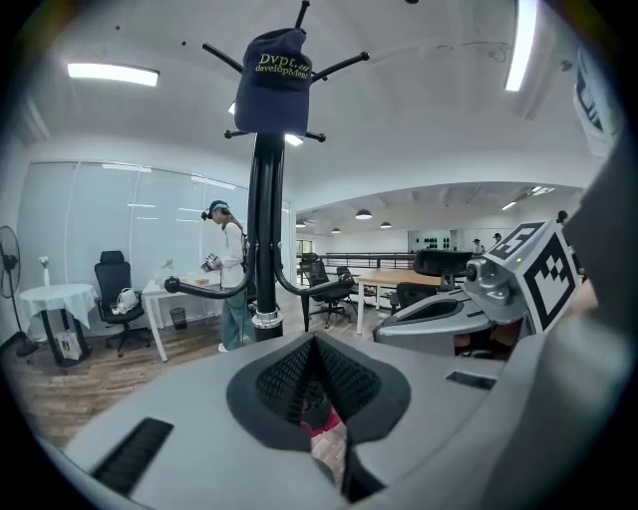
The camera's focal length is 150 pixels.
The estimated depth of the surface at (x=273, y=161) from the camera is 0.7 feet.
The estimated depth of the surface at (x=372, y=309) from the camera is 8.9 feet.
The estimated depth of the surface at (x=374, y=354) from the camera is 0.2 feet.
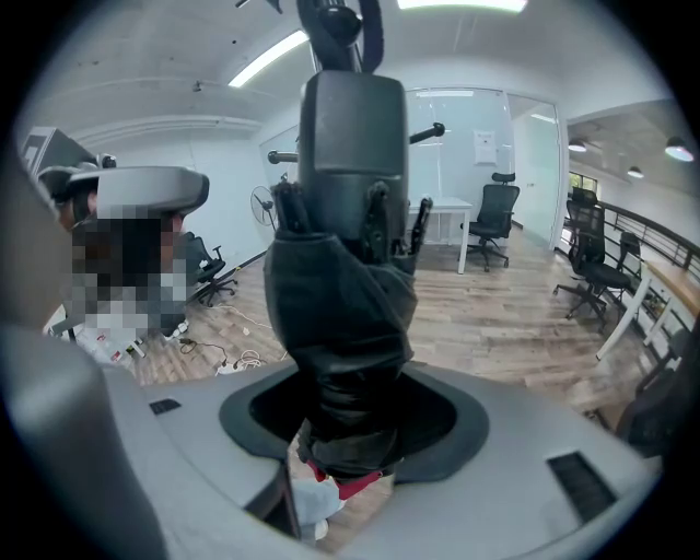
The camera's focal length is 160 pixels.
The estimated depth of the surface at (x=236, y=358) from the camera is 3.9 feet.
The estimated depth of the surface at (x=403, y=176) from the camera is 0.2 feet.
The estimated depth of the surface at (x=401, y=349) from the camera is 0.2 feet.
